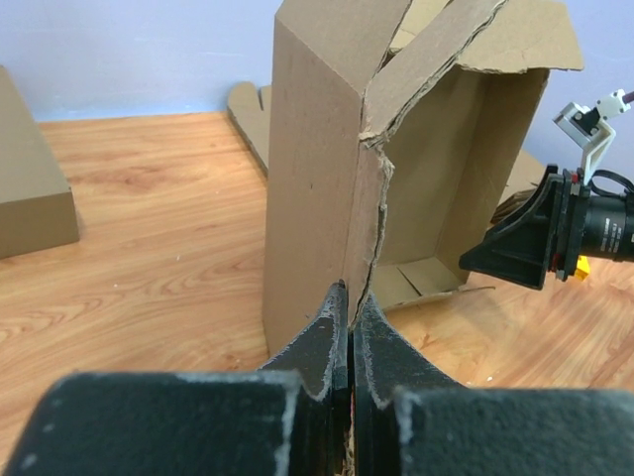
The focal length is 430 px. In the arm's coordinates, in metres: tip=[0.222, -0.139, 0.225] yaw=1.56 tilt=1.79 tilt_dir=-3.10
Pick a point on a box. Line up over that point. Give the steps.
Box: at (410, 83)
Going straight down, the gripper lands at: (351, 292)
Offset right in the picture ≈ -0.002 m
Offset up in the picture ≈ 0.006 m
Picture right, in the arm's axes = (cos(yaw), sin(yaw)) = (cos(1.56), sin(1.56)) = (0.011, 1.000)
Picture up, in the arm's axes = (-sin(yaw), cos(yaw)) = (-1.000, 0.011)
Move = offset right × picture right + offset up × picture up = -0.002 × (0.011, 1.000) + 0.006 × (-1.000, 0.011) = (-0.006, -0.002) m
Target = tip + move = (0.222, -0.139) + (-0.006, -0.002) = (0.216, -0.141) m
Length of the move = √((-0.006)² + (-0.002)²) = 0.006 m
Lined up before the move (within 0.02 m)? 0.006 < 0.02, so yes
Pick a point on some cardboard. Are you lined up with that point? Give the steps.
Cardboard: at (2, 215)
Going straight down, the gripper lands at: (351, 292)
Offset right in the picture ≈ -0.257 m
Offset up in the picture ≈ 0.182 m
Picture right, in the arm's axes = (cos(yaw), sin(yaw)) = (cos(1.56), sin(1.56)) = (0.011, 1.000)
Picture up, in the arm's axes = (-sin(yaw), cos(yaw)) = (-1.000, 0.011)
Move = offset right × picture right + offset up × picture up = -0.257 × (0.011, 1.000) + 0.182 × (-1.000, 0.011) = (-0.185, -0.255) m
Target = tip + move = (0.222, -0.139) + (-0.185, -0.255) = (0.037, -0.394) m
Length of the move = √((-0.185)² + (-0.255)²) = 0.315 m
Lined up (within 0.02 m)? 0.315 ≥ 0.02, so no
